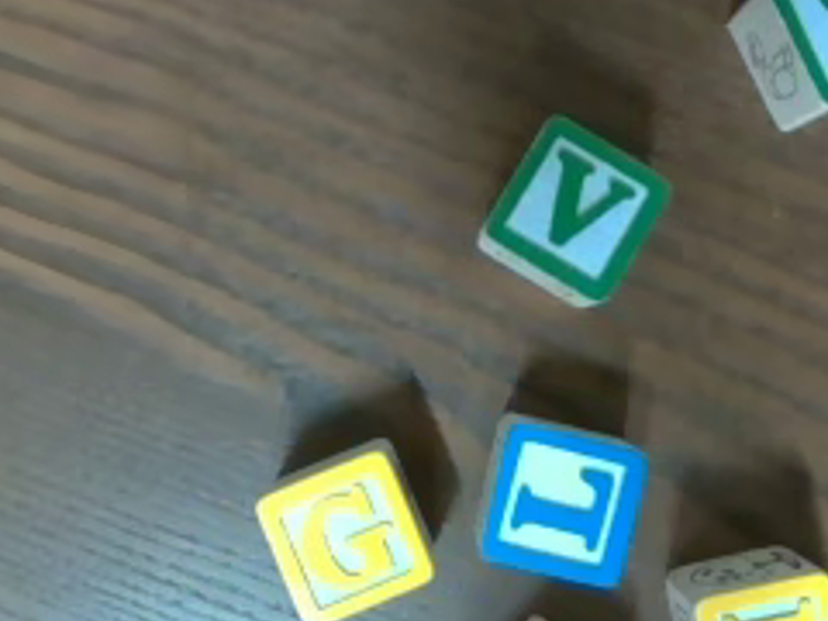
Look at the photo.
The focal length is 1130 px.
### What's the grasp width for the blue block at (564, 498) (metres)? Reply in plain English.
Side to side, the width of the blue block at (564, 498) is about 0.031 m.

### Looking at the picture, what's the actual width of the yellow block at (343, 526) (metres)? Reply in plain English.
A gripper closing on the yellow block at (343, 526) needs an opening of about 0.031 m.

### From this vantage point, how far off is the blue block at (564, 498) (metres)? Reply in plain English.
The image puts the blue block at (564, 498) at a depth of 0.236 m.

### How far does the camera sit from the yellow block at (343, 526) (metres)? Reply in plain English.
From where the picture was taken, the yellow block at (343, 526) is about 0.237 m away.

